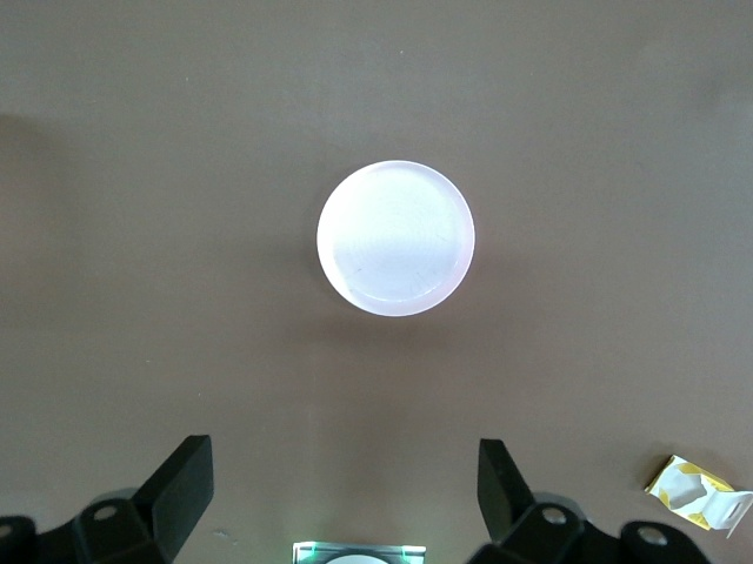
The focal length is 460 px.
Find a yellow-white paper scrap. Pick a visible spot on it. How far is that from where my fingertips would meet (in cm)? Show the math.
Where the fingertips would meet: at (349, 449), depth ≈ 16.4 cm
Yellow-white paper scrap: at (694, 491), depth ≈ 63.0 cm
Ahead = object depth - fingertip depth = 63.0 - 16.4 = 46.6 cm
Right of the fingertips ≈ 45.1 cm
Down from the fingertips ≈ 23.1 cm
Straight-line distance = sqrt(ahead^2 + right^2 + down^2) = sqrt(46.6^2 + 45.1^2 + 23.1^2) = 68.8 cm
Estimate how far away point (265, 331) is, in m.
0.579
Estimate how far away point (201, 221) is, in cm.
54.3
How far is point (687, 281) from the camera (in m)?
0.568
